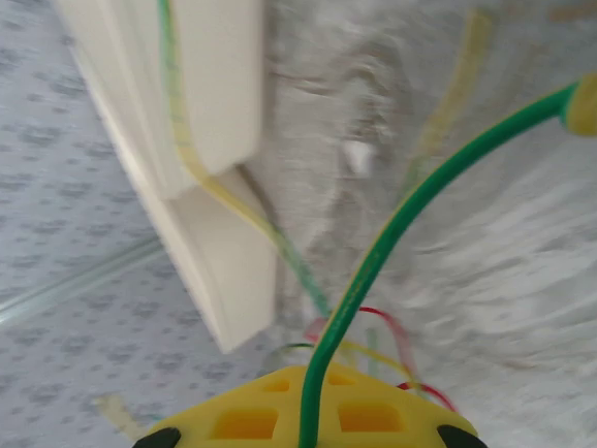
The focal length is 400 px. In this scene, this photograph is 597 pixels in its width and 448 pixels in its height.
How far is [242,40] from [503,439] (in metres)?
0.233

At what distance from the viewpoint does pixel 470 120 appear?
12.9cm

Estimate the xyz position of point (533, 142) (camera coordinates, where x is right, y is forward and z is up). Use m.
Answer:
(0.067, 0.114, 0.023)

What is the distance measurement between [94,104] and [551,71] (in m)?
0.596

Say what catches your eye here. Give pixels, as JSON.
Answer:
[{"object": "single green cable", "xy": [384, 252]}]

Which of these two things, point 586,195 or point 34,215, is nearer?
point 586,195

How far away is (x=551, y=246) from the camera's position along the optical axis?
4.85 inches

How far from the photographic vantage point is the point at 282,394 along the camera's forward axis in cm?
7.5

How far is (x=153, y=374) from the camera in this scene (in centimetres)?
69.7

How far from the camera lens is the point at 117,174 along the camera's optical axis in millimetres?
675

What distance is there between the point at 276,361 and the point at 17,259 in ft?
1.573

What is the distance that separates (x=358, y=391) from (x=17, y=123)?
0.612 m

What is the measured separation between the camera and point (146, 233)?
0.820m

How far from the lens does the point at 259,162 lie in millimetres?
323

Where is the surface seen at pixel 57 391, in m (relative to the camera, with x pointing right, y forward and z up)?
(-0.407, 0.674, -0.283)

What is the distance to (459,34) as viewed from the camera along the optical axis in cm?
12.0

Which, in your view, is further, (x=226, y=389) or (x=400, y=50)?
(x=226, y=389)

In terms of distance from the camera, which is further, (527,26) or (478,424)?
(478,424)
